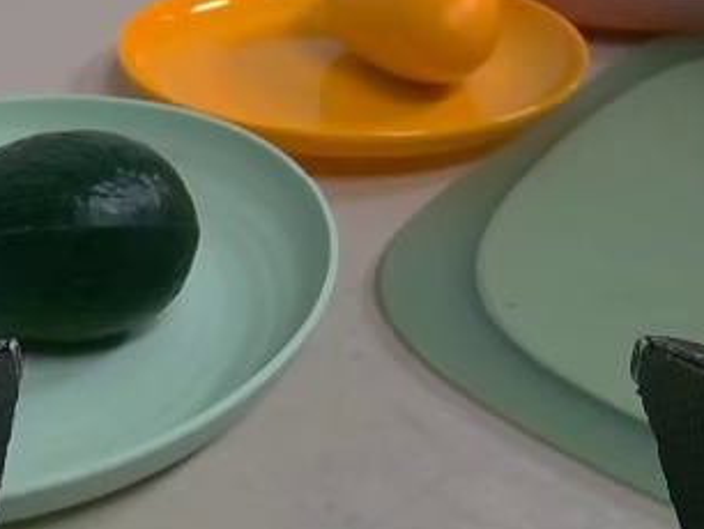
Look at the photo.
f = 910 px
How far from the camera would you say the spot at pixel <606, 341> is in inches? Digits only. 9.7
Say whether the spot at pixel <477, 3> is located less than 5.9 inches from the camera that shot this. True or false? False
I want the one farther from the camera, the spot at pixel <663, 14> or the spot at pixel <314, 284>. spot at pixel <663, 14>
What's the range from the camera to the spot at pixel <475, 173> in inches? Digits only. 12.5
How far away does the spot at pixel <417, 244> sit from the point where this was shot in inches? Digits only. 11.2
